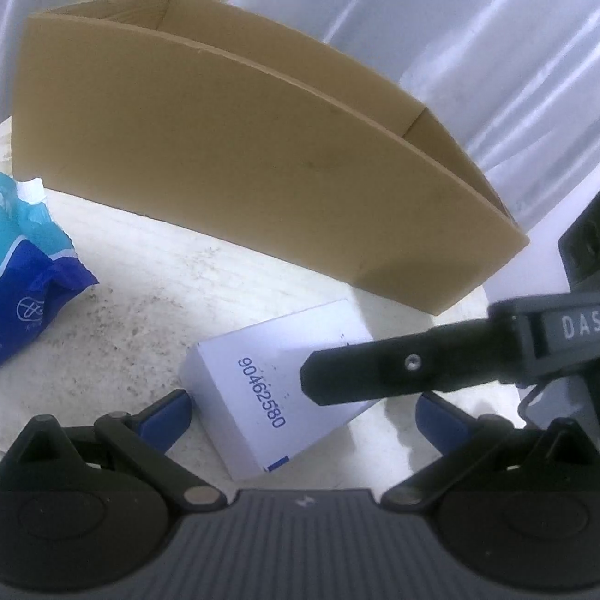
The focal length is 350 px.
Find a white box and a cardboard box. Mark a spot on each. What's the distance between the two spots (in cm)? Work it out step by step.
White box: pixel (235, 375), depth ≈ 13.3 cm
Cardboard box: pixel (202, 115), depth ≈ 15.3 cm
Offset across the image ≈ 13.0 cm
Depth offset = 15.3 - 13.3 = 2.0 cm
Distance = sqrt(offset across the image^2 + depth offset^2) = sqrt(13.0^2 + 2.0^2) = 13.2 cm
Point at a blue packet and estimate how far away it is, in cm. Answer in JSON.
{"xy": [22, 249], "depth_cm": 9.5}
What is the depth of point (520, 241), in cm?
23.5
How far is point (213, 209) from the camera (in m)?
0.20
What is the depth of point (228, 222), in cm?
21.5
